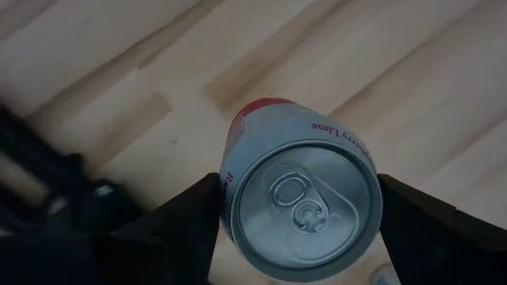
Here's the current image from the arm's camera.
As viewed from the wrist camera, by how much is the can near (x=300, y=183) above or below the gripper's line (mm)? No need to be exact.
11 mm up.
